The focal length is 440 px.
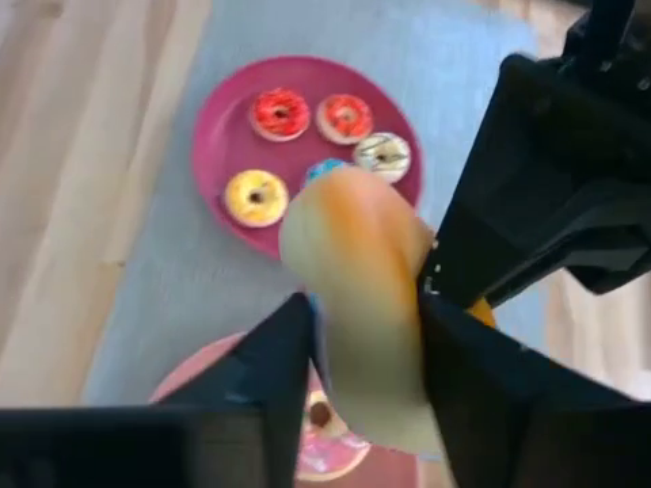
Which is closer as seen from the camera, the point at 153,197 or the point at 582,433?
the point at 582,433

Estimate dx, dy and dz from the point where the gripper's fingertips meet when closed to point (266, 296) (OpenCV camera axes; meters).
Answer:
(-0.058, 0.023, 0.242)

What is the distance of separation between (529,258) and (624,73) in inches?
2.02

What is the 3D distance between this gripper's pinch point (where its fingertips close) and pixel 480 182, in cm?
5.4

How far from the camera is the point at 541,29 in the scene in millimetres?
533

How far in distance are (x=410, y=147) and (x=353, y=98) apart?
6.9 centimetres

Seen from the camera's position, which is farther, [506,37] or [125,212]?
[506,37]

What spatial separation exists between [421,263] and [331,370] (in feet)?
0.12

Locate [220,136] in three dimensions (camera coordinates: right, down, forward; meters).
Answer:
(-0.090, -0.092, 0.377)

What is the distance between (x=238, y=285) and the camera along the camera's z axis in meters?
0.35

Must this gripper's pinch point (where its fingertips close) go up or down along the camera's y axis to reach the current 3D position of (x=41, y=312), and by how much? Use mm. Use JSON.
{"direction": "down", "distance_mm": 30}

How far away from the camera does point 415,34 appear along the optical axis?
18.85 inches

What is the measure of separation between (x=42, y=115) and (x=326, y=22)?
28.0cm

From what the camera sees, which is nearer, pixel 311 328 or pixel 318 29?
pixel 311 328

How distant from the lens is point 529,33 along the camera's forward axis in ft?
1.72

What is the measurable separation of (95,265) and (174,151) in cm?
11.2

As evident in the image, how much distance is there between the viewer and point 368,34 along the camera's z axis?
0.46 m

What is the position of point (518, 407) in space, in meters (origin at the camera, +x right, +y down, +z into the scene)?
(0.027, 0.023, 0.061)

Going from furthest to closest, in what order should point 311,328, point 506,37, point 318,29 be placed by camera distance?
point 506,37 > point 318,29 > point 311,328

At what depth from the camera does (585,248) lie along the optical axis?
13.4 cm

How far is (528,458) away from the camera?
0.06 meters

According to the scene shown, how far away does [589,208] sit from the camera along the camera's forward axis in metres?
0.12

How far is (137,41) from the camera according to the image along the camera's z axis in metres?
0.40

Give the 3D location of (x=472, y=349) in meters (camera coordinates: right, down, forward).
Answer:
(0.025, 0.018, 0.075)

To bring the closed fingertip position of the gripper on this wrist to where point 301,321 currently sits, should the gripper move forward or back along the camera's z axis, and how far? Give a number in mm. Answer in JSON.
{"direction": "back", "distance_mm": 23}

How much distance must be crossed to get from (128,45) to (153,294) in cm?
22.8

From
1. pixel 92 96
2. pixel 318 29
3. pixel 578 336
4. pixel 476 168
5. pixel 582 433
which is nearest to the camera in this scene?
pixel 582 433
